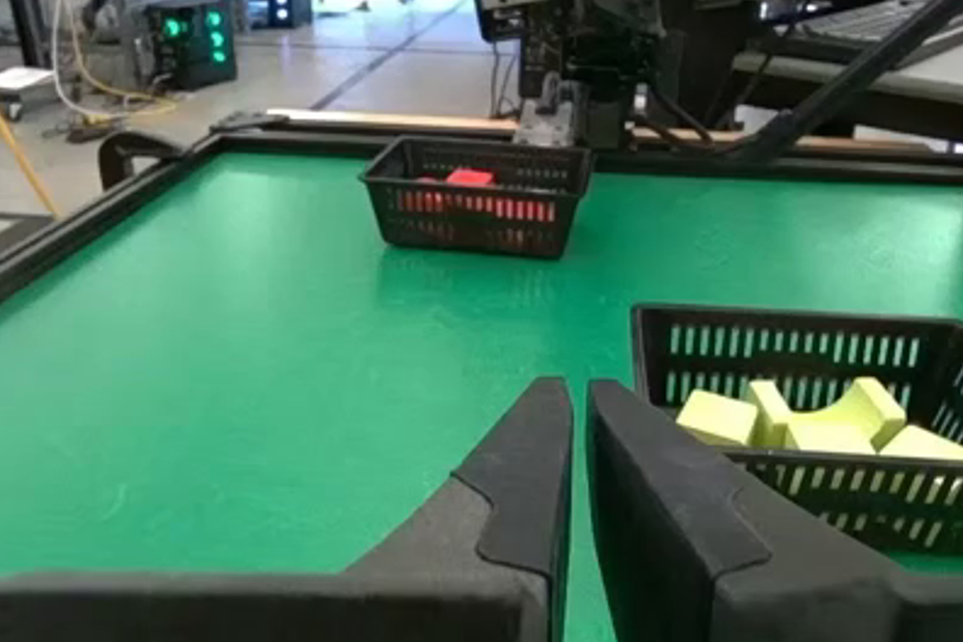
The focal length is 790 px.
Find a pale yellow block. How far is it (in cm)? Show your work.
Position in the image: (713, 414)
Endpoints: (682, 410), (752, 430)
Apparent size = sqrt((752 - 682)^2 + (430 - 410)^2) = 73 px
Real size ≈ 3.0 cm
Distance = focal length * real size / apparent size = 790 * 3.0 / 73 = 32.5 cm
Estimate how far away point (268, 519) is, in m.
0.314
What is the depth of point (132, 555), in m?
0.295
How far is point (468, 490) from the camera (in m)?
0.073
